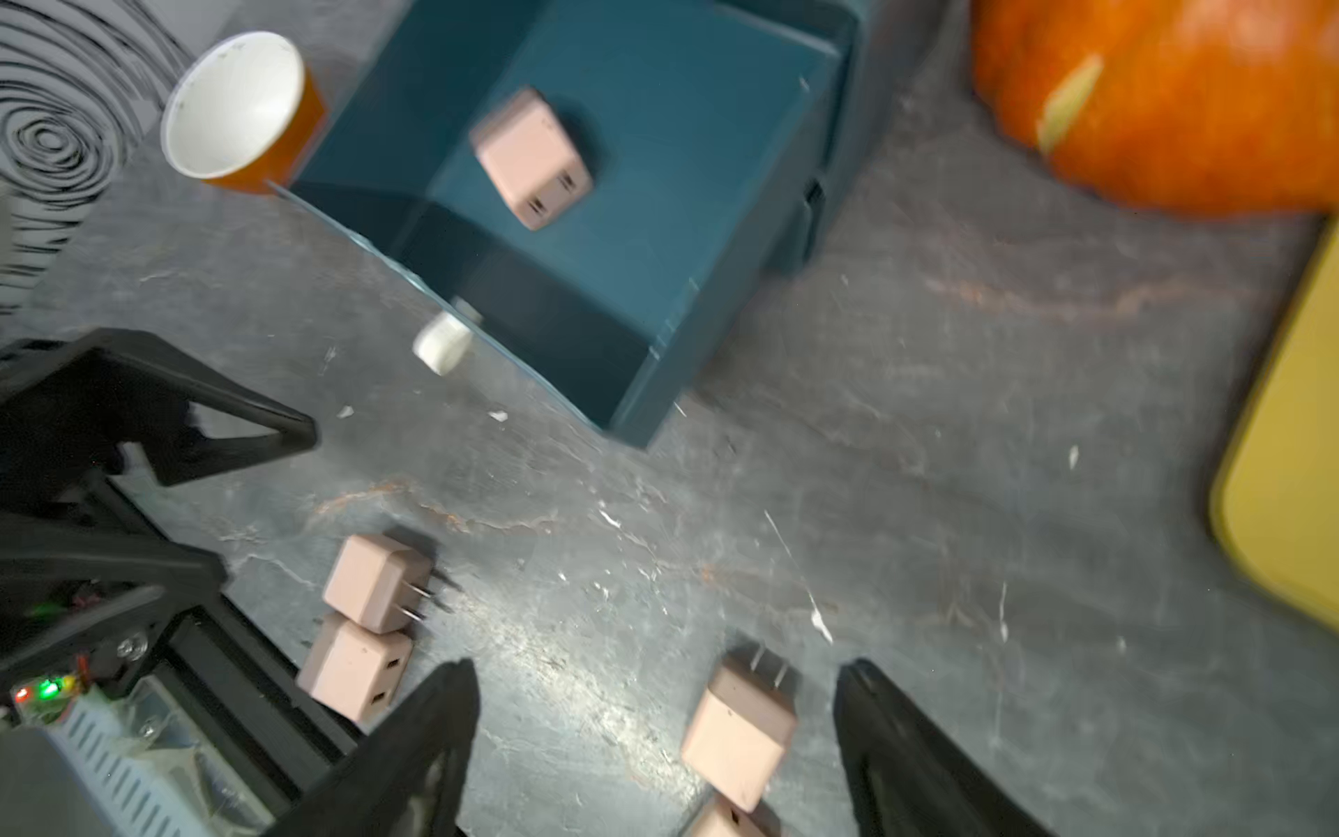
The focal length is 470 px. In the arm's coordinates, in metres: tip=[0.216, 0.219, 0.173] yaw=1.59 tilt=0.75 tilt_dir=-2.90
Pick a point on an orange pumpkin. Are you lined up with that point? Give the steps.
Orange pumpkin: at (1174, 102)
Where the gripper would land if it went straight down: (719, 601)
Offset right in the picture ≈ 0.192 m
Offset up in the picture ≈ 0.186 m
Picture right, in the arm's axes = (cos(yaw), sin(yaw)) = (cos(1.59), sin(1.59)) = (-0.019, 1.000)
Picture up, in the arm's axes = (-sin(yaw), cos(yaw)) = (-1.000, -0.019)
Move = offset right × picture right + offset up × picture up = 0.192 × (-0.019, 1.000) + 0.186 × (-1.000, -0.019) = (-0.190, 0.188) m
New position = tip + move = (0.216, 0.219) + (-0.190, 0.188) = (0.026, 0.407) m
Length of the move = √((-0.190)² + 0.188²) = 0.267 m
Lined up (within 0.02 m)? 0.267 ≥ 0.02, so no
